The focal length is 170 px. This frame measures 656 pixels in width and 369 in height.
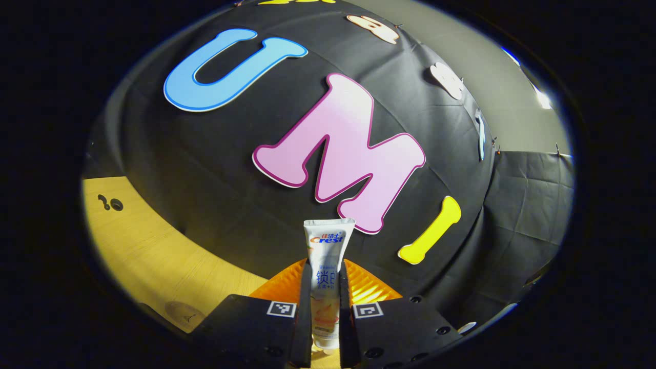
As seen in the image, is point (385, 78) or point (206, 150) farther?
point (385, 78)

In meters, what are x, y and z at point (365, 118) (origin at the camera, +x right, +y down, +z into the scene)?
(0.085, -0.176, 0.326)

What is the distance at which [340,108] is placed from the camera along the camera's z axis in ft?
1.001

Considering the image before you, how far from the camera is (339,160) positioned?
32.5cm

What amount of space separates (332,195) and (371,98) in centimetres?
27.7

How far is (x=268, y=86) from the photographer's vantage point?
0.255m

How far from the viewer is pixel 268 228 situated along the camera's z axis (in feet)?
1.076

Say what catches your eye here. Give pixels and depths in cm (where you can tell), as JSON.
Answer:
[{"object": "white toothpaste tube", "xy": [326, 266], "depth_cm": 11.9}, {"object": "round pale coaster", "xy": [182, 312]}]

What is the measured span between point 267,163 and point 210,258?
35.7cm

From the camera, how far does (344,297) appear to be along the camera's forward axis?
7.8cm

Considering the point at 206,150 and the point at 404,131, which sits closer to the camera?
the point at 206,150

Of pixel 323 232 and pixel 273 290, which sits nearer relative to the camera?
pixel 273 290

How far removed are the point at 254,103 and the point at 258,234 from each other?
0.312 metres

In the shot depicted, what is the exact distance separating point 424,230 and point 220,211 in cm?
57.3

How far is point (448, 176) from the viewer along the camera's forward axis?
0.436 metres

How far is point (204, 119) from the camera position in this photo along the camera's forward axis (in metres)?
0.232

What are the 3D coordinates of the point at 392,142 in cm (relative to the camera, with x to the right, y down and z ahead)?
(15.5, -12.3, 35.6)

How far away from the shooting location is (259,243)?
33.4 centimetres
